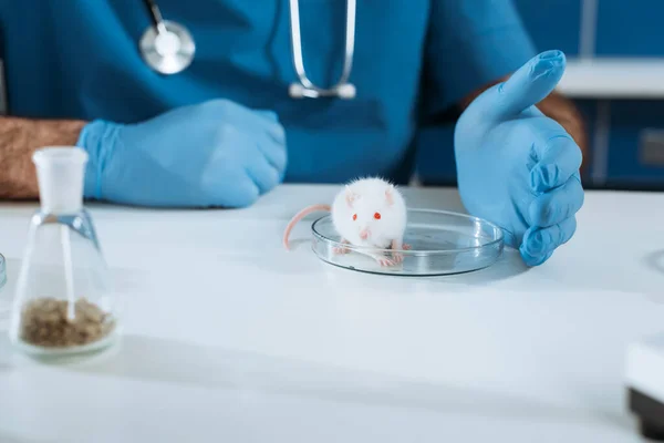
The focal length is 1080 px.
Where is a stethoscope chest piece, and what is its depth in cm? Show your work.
Location: (167, 48)
Edges: (141, 38), (193, 57)
Size in the image = sqrt((193 - 141)**2 + (57 - 38)**2) = 55 px
Real size ~ 4.2 cm
Distance from the camera = focal length * real size / size in the image = 1080 * 4.2 / 55 = 82.5 cm
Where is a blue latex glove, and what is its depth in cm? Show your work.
Location: (521, 162)
Edges: (512, 75), (532, 264)
Size in the image = sqrt((532 - 512)**2 + (264 - 75)**2) = 190 px
Real size ~ 10.4 cm
Distance from the camera = focal length * real size / size in the image = 1080 * 10.4 / 190 = 59.1 cm
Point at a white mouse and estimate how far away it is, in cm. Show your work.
Location: (365, 218)
Edges: (300, 210), (405, 224)
Size in the image = sqrt((405 - 300)**2 + (224 - 210)**2) = 106 px
Real size ~ 5.7 cm
Distance from the camera = focal length * real size / size in the image = 1080 * 5.7 / 106 = 58.1 cm
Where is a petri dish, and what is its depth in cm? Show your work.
Location: (424, 243)
Edges: (313, 249), (504, 243)
Size in the image = sqrt((504 - 313)**2 + (249 - 243)**2) = 191 px
Real size ~ 10.4 cm
Distance from the camera = focal length * real size / size in the image = 1080 * 10.4 / 191 = 58.8 cm
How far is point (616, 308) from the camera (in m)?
0.52
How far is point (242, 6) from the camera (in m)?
0.84
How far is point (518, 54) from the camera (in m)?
0.86
